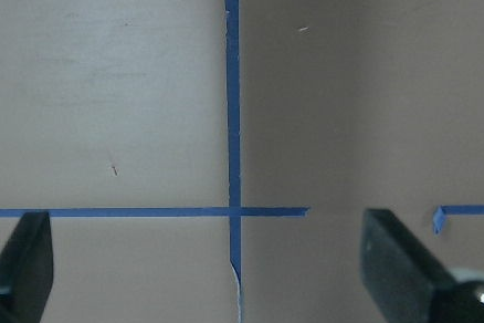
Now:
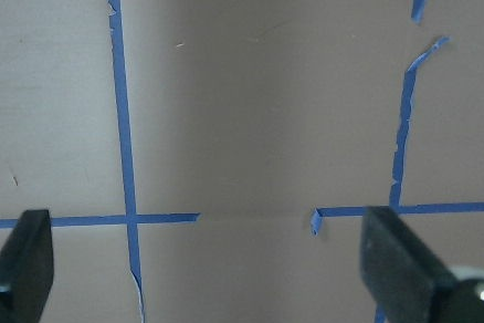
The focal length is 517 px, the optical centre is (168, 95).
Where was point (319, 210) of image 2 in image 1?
[443, 208]
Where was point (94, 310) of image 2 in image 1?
[190, 299]
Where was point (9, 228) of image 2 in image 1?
[106, 217]
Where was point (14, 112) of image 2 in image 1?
[116, 99]
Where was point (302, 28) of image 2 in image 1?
[447, 10]
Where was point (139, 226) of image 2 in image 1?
[243, 218]
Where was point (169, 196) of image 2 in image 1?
[278, 189]
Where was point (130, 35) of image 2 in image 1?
[248, 18]
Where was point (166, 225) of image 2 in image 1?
[272, 218]
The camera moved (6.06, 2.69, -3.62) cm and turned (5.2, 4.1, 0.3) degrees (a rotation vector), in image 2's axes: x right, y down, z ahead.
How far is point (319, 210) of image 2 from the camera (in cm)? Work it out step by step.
Match in image 1: (443, 208)
Lens distortion: small
Corrected for the turn = (443, 208) rotated by (-5.2, -4.1, -0.3) degrees = (404, 252)
Parallax in x = 404 - 319 = 85 px
Pixels from centre = 404 - 168 = 236 px
Depth = (focal length * move right - pixels from centre * move ahead) / parallax = (517 * 6.06 - 236 * (-3.62)) / 85 = (3133.02 - (-854.32)) / 85 = 3987.34 / 85 = 46.9 cm
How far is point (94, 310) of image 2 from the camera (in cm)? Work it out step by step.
Match in image 1: (190, 299)
Lens distortion: small
Corrected for the turn = (190, 299) rotated by (-5.2, -4.1, -0.3) degrees = (154, 355)
Parallax in x = 154 - 94 = 60 px
Pixels from centre = 154 - 168 = -14 px
Depth = (focal length * move right - pixels from centre * move ahead) / parallax = (517 * 6.06 - (-14) * (-3.62)) / 60 = (3133.02 - 50.68) / 60 = 3082.34 / 60 = 51.4 cm
